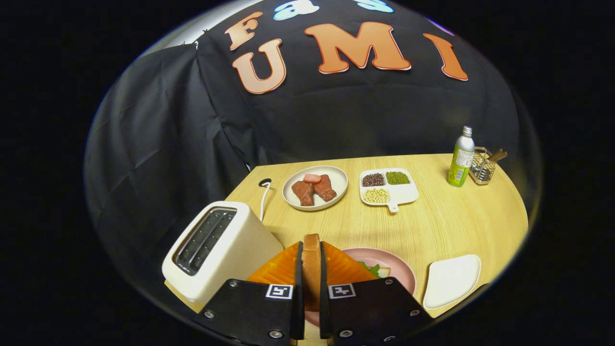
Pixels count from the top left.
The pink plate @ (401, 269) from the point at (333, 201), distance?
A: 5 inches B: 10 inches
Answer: B
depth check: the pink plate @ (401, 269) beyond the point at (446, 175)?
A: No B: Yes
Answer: A
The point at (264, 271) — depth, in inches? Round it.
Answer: 3 inches
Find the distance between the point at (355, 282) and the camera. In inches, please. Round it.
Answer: 3 inches
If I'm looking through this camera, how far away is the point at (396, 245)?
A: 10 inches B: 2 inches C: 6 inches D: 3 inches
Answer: A
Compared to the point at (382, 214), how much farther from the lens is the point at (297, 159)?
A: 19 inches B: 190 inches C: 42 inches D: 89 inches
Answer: A
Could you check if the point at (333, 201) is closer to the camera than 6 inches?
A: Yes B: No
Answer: B
